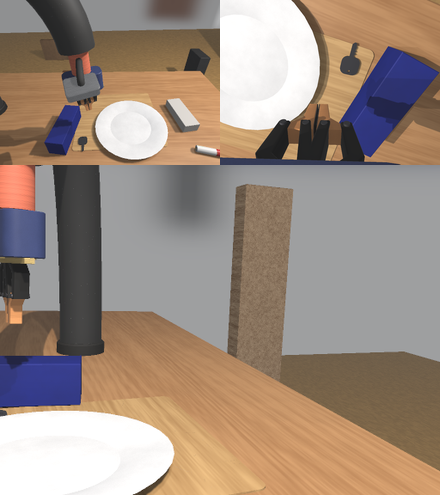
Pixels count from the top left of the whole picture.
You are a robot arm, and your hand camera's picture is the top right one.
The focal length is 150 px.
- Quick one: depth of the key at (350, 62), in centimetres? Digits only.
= 23.1
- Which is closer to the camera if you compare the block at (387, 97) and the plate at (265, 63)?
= block
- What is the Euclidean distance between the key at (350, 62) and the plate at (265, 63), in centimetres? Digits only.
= 13.0
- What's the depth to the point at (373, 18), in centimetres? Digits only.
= 21.4
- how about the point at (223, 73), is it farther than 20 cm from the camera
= Yes.
